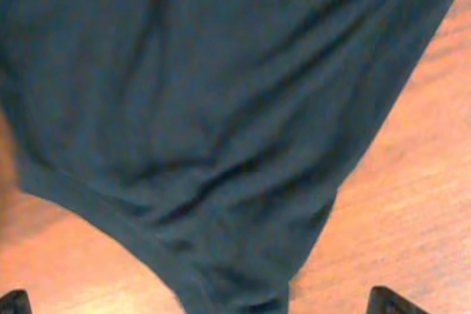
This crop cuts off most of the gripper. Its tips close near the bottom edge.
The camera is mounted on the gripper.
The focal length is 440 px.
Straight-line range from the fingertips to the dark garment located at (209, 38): 22.7 centimetres.
